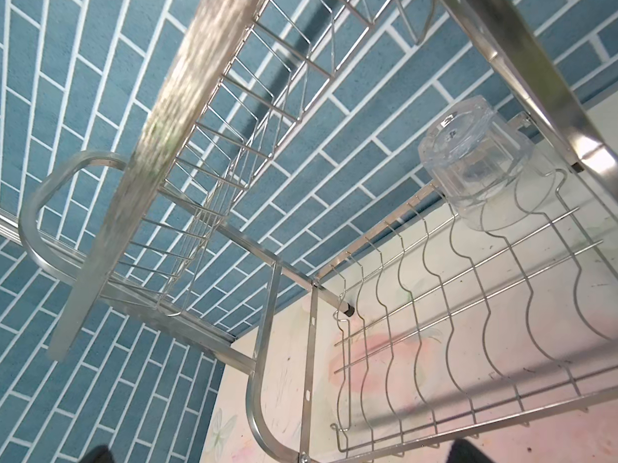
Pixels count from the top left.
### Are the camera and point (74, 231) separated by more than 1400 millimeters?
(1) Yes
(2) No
(2)

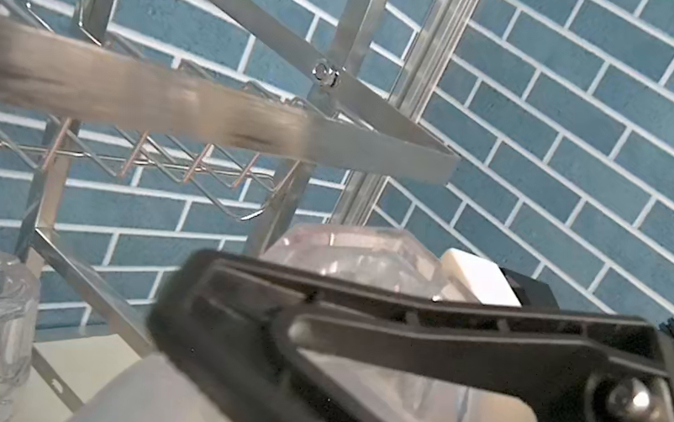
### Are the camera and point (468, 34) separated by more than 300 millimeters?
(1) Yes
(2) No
(1)

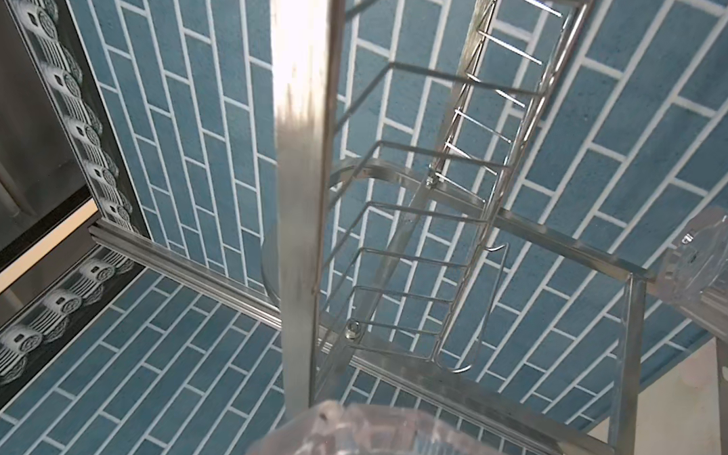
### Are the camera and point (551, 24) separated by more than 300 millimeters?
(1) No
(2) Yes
(2)

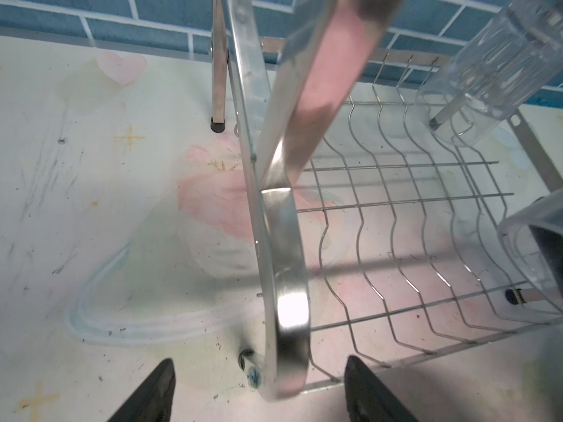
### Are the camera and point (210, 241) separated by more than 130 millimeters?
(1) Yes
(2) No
(1)

